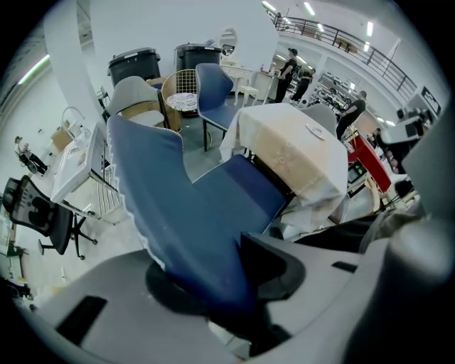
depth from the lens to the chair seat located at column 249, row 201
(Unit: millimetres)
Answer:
484 millimetres or so.
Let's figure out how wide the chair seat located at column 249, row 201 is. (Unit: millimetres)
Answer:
About 380 millimetres.
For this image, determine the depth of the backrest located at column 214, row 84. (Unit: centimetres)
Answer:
Around 71.0 centimetres.
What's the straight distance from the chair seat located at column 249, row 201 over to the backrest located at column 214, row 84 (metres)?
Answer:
roughly 0.956 metres
